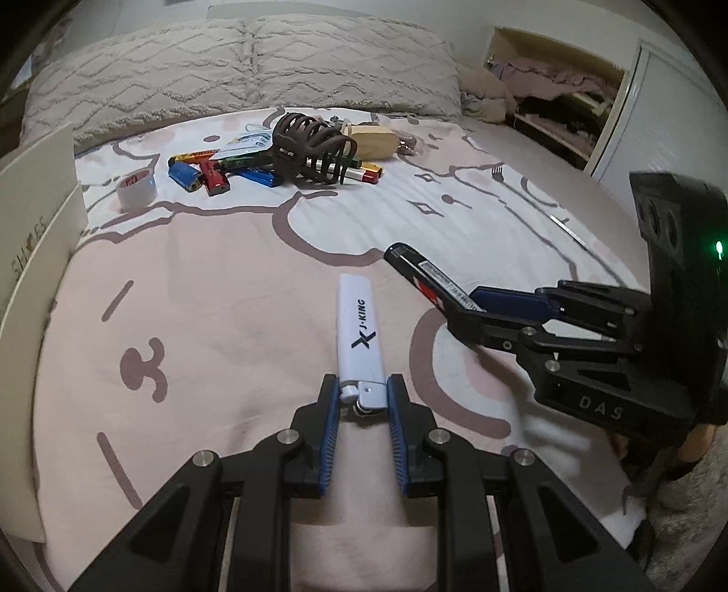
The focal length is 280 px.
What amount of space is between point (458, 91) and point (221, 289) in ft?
3.258

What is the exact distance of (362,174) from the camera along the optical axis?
263 millimetres

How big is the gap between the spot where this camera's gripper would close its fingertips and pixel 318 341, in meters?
0.030

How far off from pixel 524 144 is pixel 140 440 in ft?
4.087

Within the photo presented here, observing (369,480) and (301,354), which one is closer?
(369,480)

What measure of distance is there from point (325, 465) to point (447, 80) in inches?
40.16

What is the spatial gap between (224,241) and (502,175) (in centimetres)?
42.6

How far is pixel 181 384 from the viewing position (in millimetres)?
107

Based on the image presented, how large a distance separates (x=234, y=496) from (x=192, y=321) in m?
0.099

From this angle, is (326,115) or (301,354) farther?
(326,115)

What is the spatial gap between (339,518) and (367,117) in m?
0.516

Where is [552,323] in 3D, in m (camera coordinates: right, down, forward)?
(0.146, 0.008, 0.178)

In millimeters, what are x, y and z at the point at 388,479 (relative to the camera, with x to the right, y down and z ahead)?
(11, 67, 98)

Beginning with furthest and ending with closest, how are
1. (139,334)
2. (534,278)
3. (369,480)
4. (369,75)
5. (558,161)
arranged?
(558,161)
(369,75)
(534,278)
(139,334)
(369,480)

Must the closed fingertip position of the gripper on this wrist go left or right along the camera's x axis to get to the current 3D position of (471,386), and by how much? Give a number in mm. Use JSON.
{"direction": "right", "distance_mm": 56}

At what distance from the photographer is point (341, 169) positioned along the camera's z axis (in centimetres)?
24.1

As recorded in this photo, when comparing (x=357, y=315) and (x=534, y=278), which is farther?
(x=534, y=278)

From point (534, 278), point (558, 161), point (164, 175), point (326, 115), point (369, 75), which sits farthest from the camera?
point (558, 161)

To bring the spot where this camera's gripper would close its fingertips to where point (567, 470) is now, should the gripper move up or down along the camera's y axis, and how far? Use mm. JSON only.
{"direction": "down", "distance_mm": 48}

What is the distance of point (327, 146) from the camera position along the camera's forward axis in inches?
8.23

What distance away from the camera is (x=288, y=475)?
0.066 meters

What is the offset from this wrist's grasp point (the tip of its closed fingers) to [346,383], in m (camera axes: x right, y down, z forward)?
(-0.006, -0.005, -0.015)

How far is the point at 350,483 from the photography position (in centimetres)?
9.5

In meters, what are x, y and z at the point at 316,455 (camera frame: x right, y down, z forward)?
(-0.013, 0.041, 0.072)

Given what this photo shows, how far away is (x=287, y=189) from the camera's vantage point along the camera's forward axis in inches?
9.06

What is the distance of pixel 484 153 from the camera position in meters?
0.434

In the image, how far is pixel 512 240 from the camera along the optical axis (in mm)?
248
